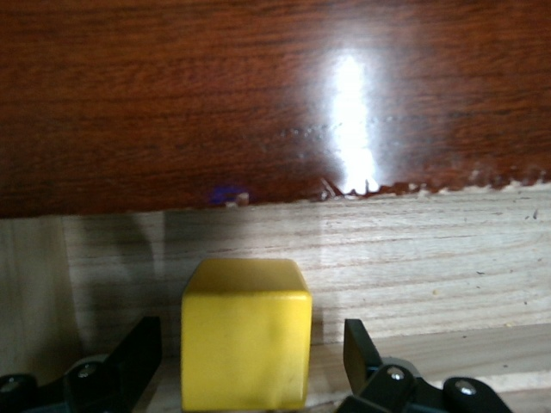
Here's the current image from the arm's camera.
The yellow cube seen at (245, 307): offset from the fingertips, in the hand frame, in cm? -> Left by 0.1 cm; up by 2.7 cm; back by 3.6 cm.
